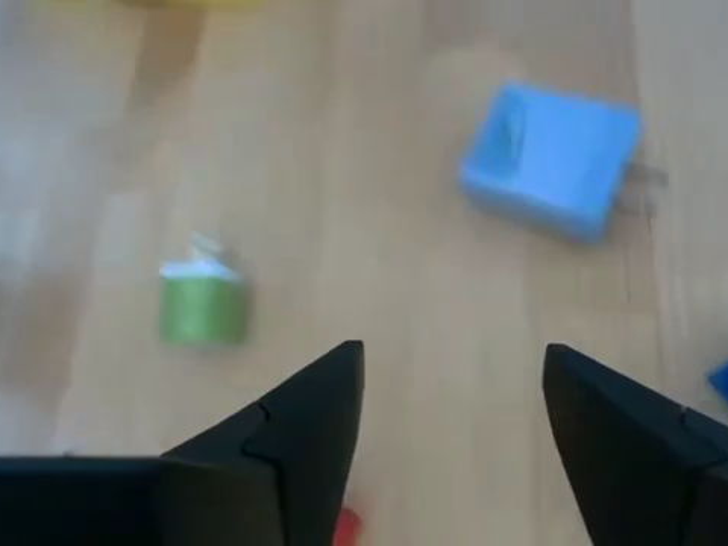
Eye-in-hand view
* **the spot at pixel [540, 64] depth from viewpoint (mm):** 217
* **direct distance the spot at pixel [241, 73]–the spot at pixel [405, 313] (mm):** 173
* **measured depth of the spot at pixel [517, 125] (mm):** 185
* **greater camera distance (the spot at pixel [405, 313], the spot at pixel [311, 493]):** spot at pixel [405, 313]
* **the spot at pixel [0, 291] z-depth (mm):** 306
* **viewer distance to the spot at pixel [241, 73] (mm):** 285
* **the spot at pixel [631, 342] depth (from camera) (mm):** 173
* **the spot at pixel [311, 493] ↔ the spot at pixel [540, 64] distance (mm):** 212
